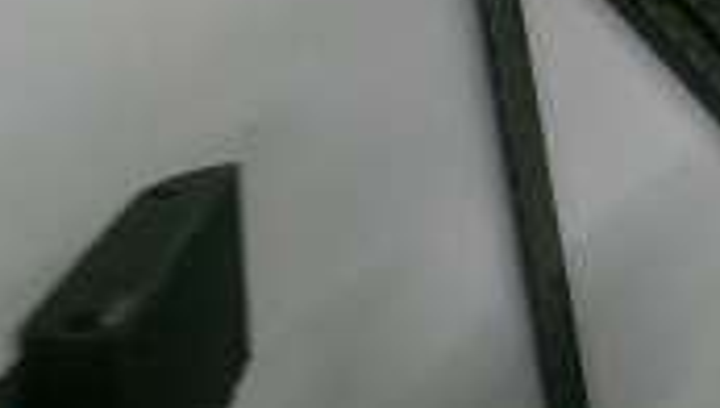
Input: Report the depth value at the spot at pixel (139, 343). Round it.
Output: 0.07 m
Input: Can you tell how far the spot at pixel (47, 256) is from the camera? Round it.
Output: 0.13 m
Input: Of the spot at pixel (164, 293) and the spot at pixel (555, 35), which lies nearer to the camera?
Output: the spot at pixel (164, 293)
Input: How far off is the spot at pixel (434, 260) from whoever took this picture? Round it.
Output: 0.13 m
Input: Estimate how far from the lens the spot at pixel (622, 27) is. Round it.
Output: 0.13 m
Input: Between the spot at pixel (164, 293) and the spot at pixel (434, 260), what's the distance? Round it.
Output: 0.06 m
